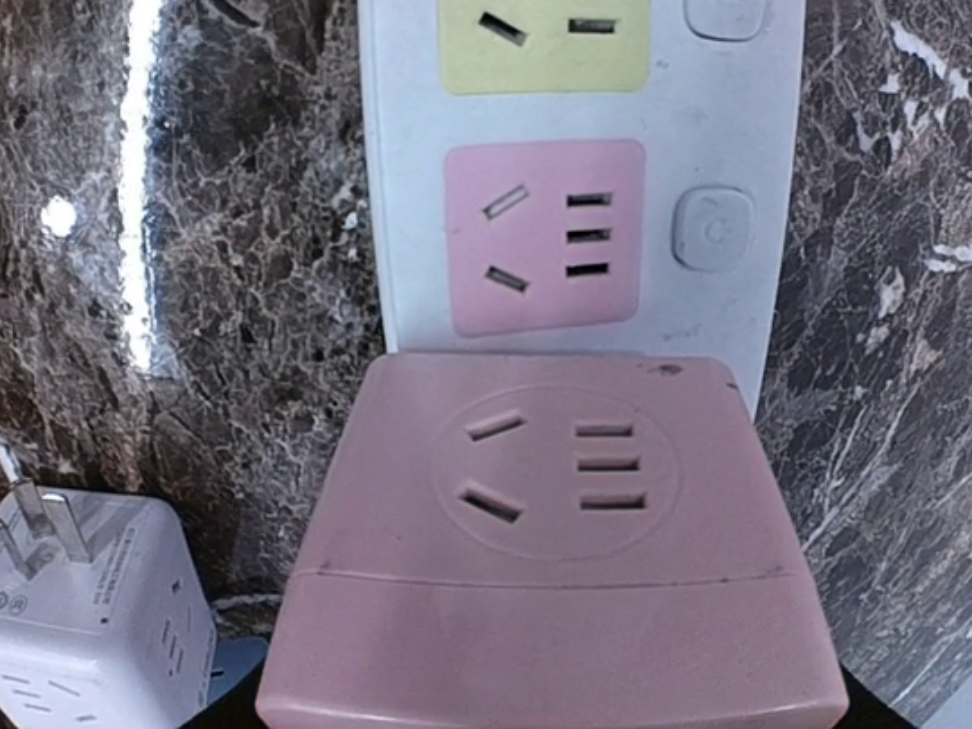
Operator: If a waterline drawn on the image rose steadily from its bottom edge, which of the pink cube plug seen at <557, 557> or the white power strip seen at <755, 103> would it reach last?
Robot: the white power strip
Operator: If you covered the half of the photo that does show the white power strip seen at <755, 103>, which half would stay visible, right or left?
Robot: left
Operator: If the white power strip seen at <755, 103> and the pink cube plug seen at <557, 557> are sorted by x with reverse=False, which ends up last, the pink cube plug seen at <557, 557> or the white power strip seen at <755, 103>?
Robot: the white power strip
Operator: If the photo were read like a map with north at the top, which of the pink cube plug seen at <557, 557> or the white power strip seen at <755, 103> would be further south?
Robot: the pink cube plug
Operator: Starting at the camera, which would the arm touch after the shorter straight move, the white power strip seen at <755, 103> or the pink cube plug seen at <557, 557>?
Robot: the pink cube plug
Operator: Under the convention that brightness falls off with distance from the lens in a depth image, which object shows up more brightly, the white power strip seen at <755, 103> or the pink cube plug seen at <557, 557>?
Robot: the pink cube plug
